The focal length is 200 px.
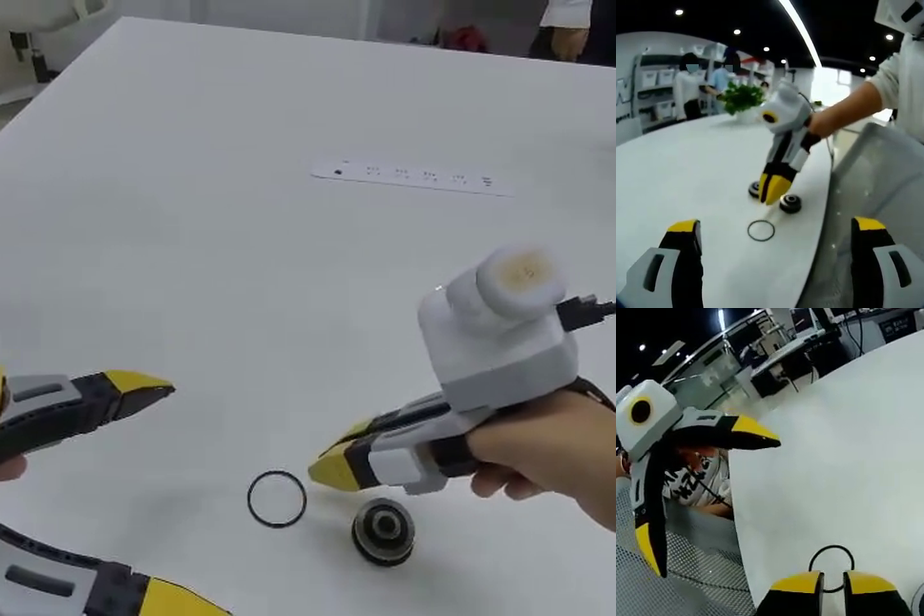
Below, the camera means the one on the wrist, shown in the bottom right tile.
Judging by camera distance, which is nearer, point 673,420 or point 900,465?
point 900,465

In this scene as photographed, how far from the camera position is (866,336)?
1.581 meters

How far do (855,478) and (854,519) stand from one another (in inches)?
2.01

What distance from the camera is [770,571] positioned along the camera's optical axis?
0.607ft

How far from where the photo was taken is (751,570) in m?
0.201

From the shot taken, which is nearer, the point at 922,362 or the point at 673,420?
the point at 673,420

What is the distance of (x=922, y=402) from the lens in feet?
0.699

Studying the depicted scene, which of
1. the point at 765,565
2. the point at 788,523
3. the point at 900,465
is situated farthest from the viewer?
the point at 788,523

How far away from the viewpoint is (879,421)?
23.9cm

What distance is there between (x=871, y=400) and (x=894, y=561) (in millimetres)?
262

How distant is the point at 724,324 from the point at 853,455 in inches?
220.58

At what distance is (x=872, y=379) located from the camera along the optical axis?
1.132 feet

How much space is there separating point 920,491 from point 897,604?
120 millimetres

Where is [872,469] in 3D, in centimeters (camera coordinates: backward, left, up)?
(-19.3, -10.7, -0.7)

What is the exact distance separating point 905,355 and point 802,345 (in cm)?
29.6

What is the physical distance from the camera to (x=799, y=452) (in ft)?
0.990

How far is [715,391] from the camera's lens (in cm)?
521.8

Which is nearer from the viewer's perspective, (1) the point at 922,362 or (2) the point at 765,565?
(2) the point at 765,565

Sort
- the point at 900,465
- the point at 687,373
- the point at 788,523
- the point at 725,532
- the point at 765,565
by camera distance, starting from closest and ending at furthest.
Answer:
the point at 900,465
the point at 765,565
the point at 788,523
the point at 725,532
the point at 687,373

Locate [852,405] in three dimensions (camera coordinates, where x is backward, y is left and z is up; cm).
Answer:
(-31.0, -13.4, 9.7)

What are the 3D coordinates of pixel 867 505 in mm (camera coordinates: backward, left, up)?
(-168, -88, -41)

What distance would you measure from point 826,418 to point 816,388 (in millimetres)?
175

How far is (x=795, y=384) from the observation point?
316.8 cm
